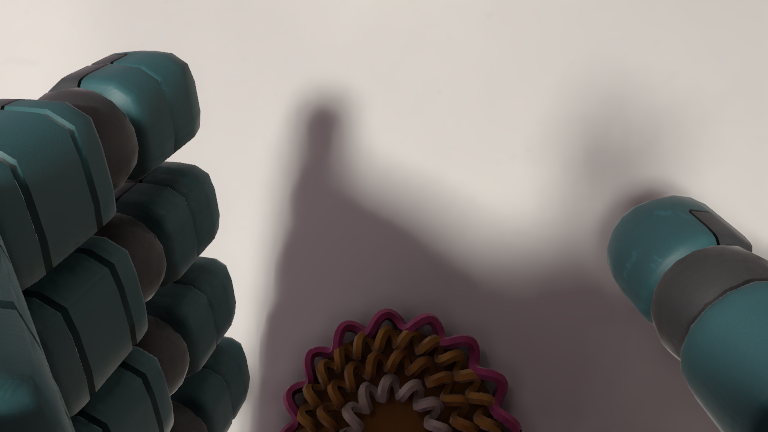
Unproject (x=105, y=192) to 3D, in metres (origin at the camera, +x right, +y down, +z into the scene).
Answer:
(-0.052, -0.004, 0.122)

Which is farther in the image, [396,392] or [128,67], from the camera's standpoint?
[396,392]

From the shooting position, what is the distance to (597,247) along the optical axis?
0.228 metres

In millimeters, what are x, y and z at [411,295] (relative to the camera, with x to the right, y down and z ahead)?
(10, 29, 242)

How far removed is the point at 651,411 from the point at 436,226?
95 mm

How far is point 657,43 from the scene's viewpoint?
239 mm

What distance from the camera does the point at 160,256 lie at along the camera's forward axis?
5.71 inches

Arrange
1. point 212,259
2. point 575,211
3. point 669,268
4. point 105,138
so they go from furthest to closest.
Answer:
point 575,211
point 212,259
point 669,268
point 105,138

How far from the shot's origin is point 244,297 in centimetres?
26.0

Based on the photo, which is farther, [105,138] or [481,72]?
[481,72]

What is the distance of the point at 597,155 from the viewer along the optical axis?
0.235 meters

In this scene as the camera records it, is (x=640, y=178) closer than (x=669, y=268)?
No

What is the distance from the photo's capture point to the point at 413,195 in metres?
0.251

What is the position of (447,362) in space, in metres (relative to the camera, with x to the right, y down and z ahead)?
(0.022, 0.050, 0.226)

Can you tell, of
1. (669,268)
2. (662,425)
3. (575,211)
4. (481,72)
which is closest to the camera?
(669,268)

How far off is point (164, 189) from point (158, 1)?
18.7 centimetres

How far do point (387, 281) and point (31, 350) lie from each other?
0.187 m

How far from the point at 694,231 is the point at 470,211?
0.335 feet

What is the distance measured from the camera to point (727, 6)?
0.771ft

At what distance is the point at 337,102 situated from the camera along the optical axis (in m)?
0.268

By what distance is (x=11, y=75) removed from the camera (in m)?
0.319

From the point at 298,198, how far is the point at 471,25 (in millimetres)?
97
